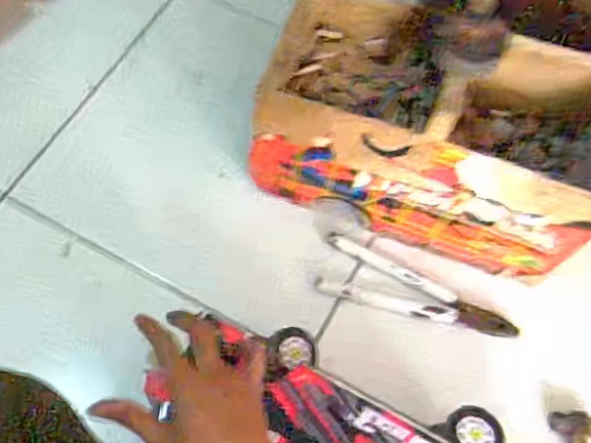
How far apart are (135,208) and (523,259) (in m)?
0.432

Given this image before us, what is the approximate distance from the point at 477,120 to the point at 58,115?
510 millimetres

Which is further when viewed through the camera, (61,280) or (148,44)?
(148,44)

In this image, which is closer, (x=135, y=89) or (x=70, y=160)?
(x=70, y=160)

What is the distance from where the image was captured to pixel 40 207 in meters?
0.714

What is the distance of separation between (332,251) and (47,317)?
32.1cm

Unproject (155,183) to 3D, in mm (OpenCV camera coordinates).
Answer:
(-171, -45, 742)

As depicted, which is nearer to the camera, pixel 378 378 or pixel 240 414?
pixel 240 414

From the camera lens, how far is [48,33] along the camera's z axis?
2.650 ft

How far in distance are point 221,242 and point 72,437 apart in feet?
1.026

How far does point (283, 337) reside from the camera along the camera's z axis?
1.820ft

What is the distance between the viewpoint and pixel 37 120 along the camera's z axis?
0.793 m

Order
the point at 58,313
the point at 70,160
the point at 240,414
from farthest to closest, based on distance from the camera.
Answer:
the point at 70,160
the point at 58,313
the point at 240,414

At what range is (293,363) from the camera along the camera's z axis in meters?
0.546

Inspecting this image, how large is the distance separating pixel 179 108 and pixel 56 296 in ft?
0.945

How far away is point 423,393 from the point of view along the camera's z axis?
66.9 centimetres

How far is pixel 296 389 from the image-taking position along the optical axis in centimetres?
52.2

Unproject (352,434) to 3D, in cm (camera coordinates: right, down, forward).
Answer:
(4.6, 17.7, 51.1)

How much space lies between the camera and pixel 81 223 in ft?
2.366

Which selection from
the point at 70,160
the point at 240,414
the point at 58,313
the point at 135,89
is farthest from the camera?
the point at 135,89

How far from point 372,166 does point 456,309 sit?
0.179m

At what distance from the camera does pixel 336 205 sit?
69.0 cm

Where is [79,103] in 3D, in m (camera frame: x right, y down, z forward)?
(-0.283, -0.153, 0.795)
